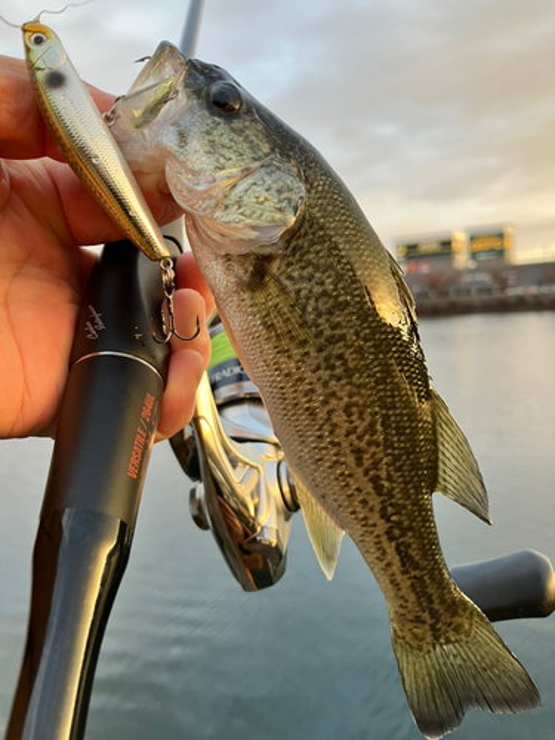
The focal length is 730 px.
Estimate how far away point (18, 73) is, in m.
0.20
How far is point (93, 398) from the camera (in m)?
0.19
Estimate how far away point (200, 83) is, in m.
0.21
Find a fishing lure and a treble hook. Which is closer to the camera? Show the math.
Fishing lure: pixel (86, 139), depth ≈ 17.7 cm
Treble hook: pixel (169, 301), depth ≈ 20.2 cm
Depths: 17.7 < 20.2
Answer: fishing lure
